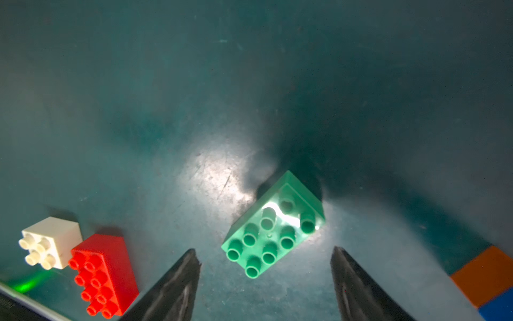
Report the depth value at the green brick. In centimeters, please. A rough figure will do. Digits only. 10
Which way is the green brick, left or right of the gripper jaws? right
